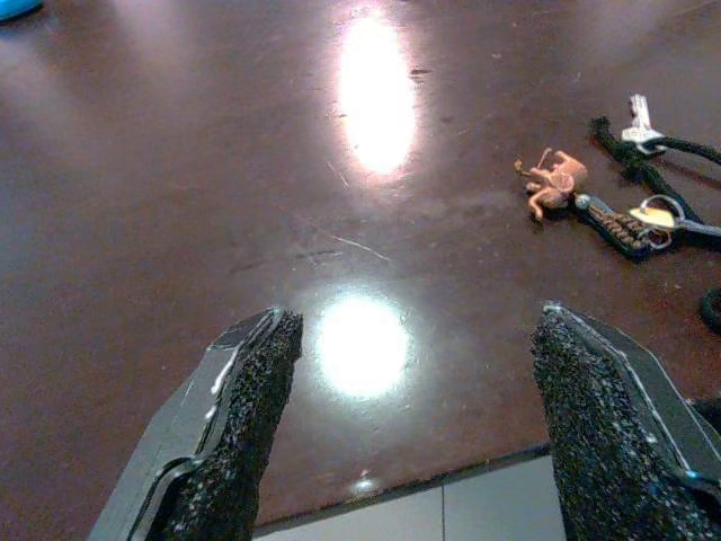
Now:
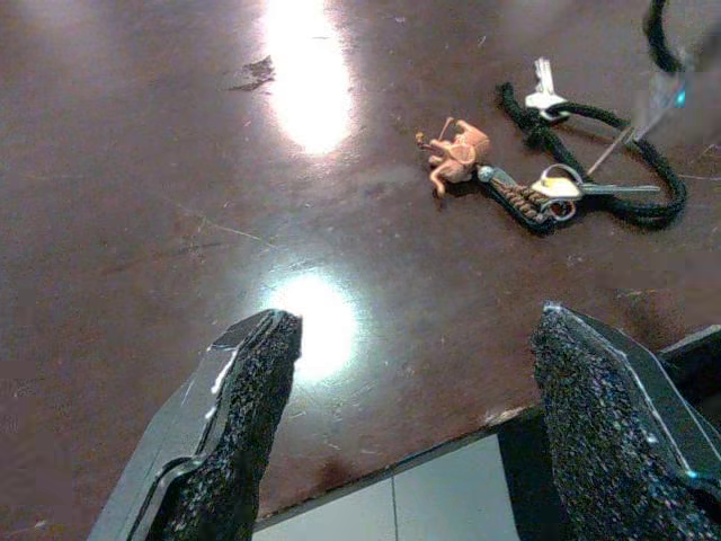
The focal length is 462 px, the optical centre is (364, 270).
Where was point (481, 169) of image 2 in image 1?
[579, 197]
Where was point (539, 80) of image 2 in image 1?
[635, 115]
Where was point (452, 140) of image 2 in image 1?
[550, 169]
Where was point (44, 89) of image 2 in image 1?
[178, 111]
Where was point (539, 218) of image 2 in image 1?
[636, 245]
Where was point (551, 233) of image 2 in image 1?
[648, 261]
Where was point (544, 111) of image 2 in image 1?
[641, 144]
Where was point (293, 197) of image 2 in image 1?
[399, 214]
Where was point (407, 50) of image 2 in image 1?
[503, 84]
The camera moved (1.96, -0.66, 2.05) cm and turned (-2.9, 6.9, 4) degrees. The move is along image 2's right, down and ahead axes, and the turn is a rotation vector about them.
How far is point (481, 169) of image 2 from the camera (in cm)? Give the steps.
In image 1: (579, 197)
Lens distortion: small
Without the rotation = (579, 197) rotated by (2.9, -6.9, -4) degrees = (510, 164)
Parallax in x = 510 - 481 = 29 px
Pixels from centre = 510 - 364 = 146 px
Depth = (focal length * move right - pixels from centre * move ahead) / parallax = (462 * 1.96 - 146 * 2.05) / 29 = (905.52 - 299.3) / 29 = 606.22 / 29 = 20.9 cm
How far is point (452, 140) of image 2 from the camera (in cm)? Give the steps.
In image 1: (550, 169)
Lens distortion: small
Without the rotation = (550, 169) rotated by (2.9, -6.9, -4) degrees = (482, 138)
Parallax in x = 482 - 452 = 30 px
Pixels from centre = 482 - 364 = 118 px
Depth = (focal length * move right - pixels from centre * move ahead) / parallax = (462 * 1.96 - 118 * 2.05) / 30 = (905.52 - 241.9) / 30 = 663.62 / 30 = 22.1 cm
